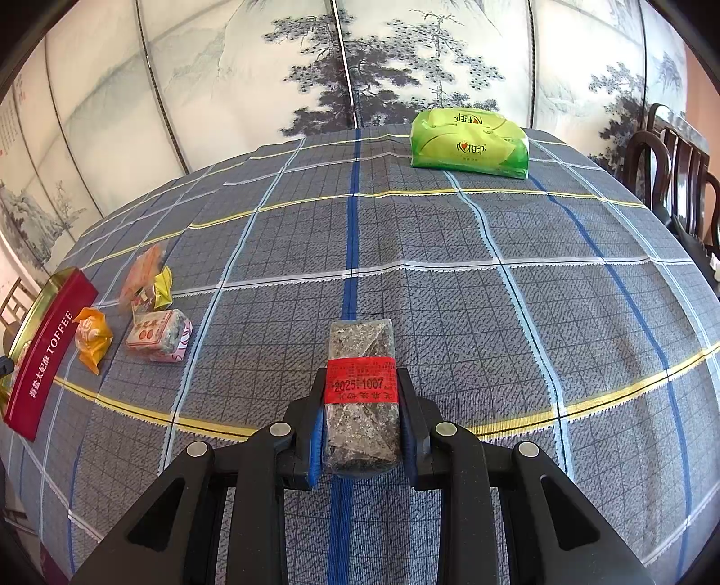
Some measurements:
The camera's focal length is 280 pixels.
Q: width check, the grey bar vs 4 cm: is it wider
Yes or no?
A: No
Q: If I'm looking through this camera, how far away is the grey plaid cloth? In cm, please. Leave out the unit.
A: 16.1
Q: Camera-to-green tissue pack range? In cm, please. Leave out the unit.
A: 24.0
Q: Camera distance of the grey bar? In cm, please. Leave out the unit.
A: 9.4
Q: Calculate the distance from the green tissue pack at (x=468, y=144) to the grey bar at (x=362, y=405). In cm, please. Leave out the unit.
A: 27.5
